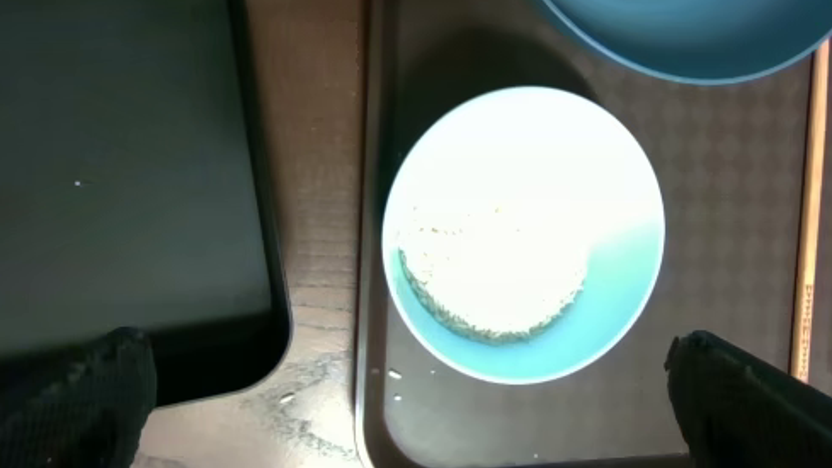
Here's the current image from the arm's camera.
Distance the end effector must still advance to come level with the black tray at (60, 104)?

About 14.6 cm

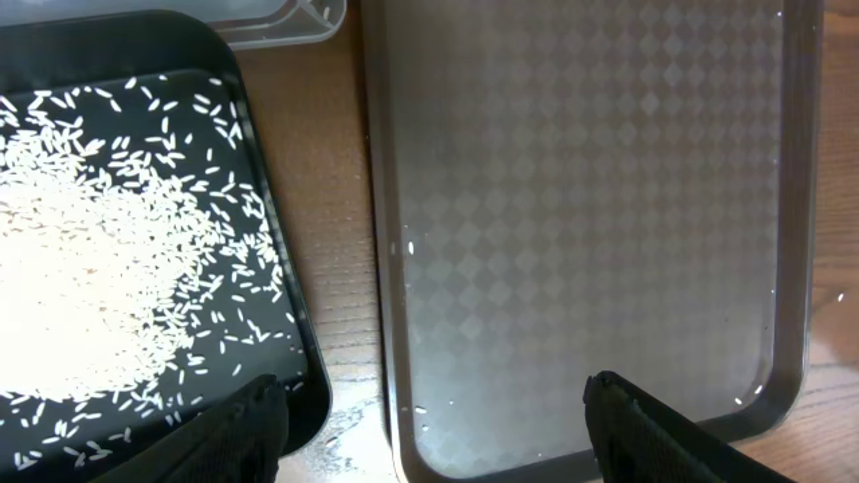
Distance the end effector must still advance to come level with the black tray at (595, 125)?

About 19.4 cm

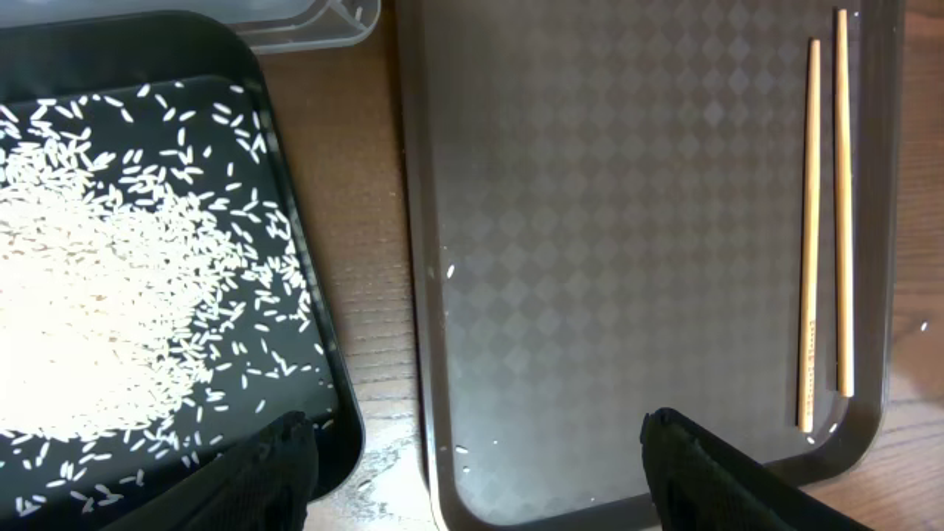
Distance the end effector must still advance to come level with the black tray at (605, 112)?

About 19.0 cm

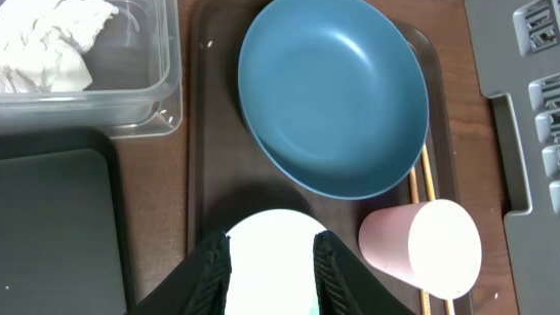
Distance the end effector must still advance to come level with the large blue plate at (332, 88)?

About 27.1 cm

